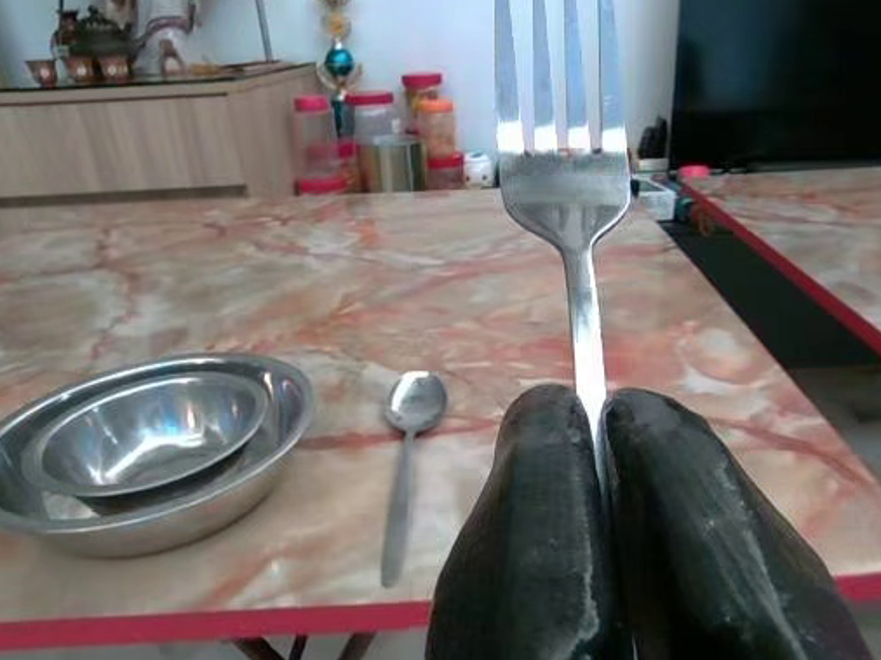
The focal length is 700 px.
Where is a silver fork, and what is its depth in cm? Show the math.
Location: (568, 197)
Edges: (506, 207), (629, 196)
Apparent span = sqrt((629 - 506)^2 + (207 - 196)^2) = 123 px
Real span ≈ 2.3 cm
Depth = focal length * real span / apparent span = 700 * 2.3 / 123 = 13.1 cm
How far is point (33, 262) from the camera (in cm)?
83.6
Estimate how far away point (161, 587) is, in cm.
33.3
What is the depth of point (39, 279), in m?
0.78
